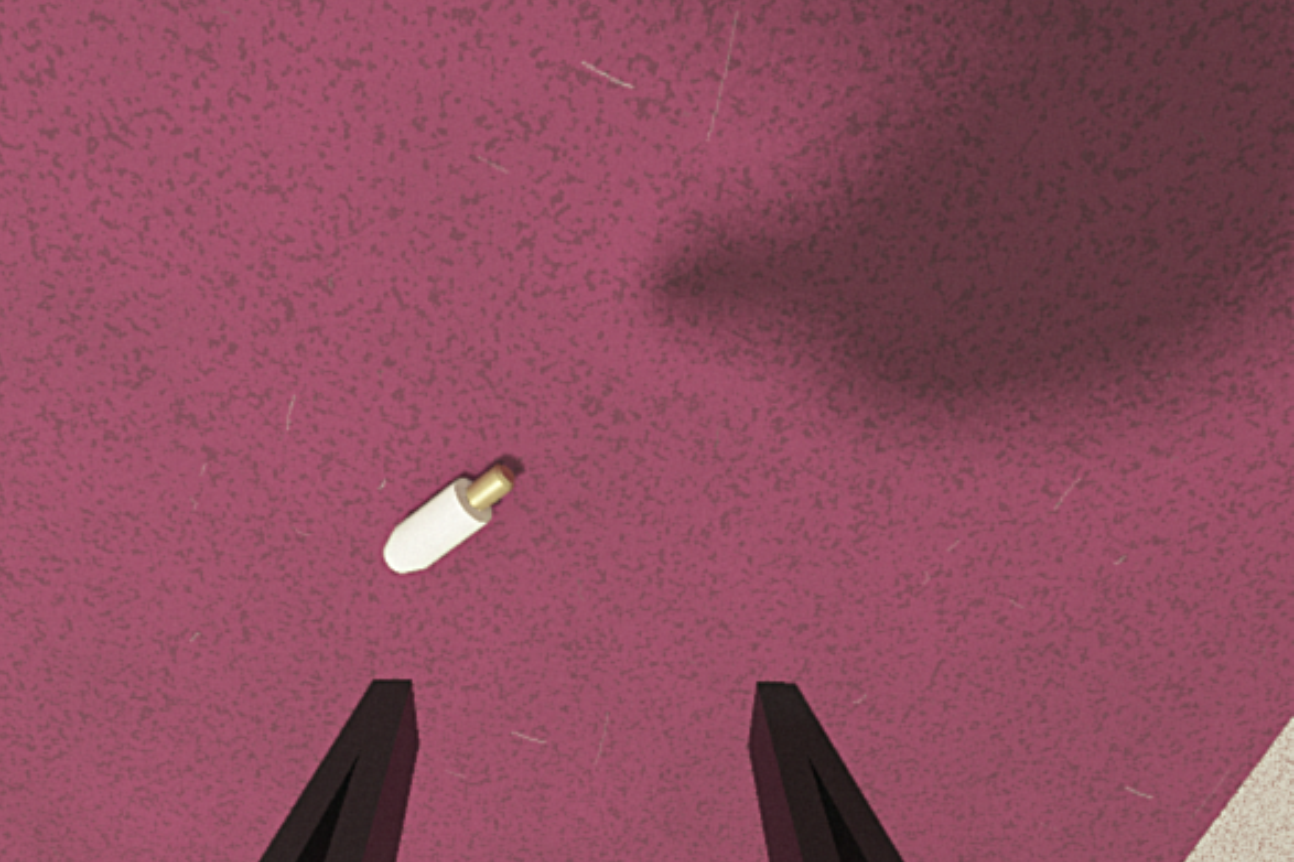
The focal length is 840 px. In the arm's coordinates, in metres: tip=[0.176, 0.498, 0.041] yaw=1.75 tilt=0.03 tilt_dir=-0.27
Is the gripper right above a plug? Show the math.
Plug: at (446, 519)
Spot straight below the gripper: (593, 295)
Offset right in the picture: about -0.041 m
Offset up in the picture: about -0.063 m
Picture right, in the arm's axes = (cos(yaw), sin(yaw)) = (cos(1.75), sin(1.75)) = (-0.178, 0.984)
Picture up, in the arm's axes = (-sin(yaw), cos(yaw)) = (-0.984, -0.178)
Move = offset right * picture right + offset up * picture up = -0.041 * (-0.178, 0.984) + (-0.063) * (-0.984, -0.178) = (0.069, -0.029) m
Target = tip + move = (0.176, 0.498) + (0.069, -0.029) = (0.245, 0.469) m
Distance to move = sqrt(0.069^2 + (-0.029)^2) = 0.075 m
Lined up (within 0.02 m)? 0.075 >= 0.02, so no
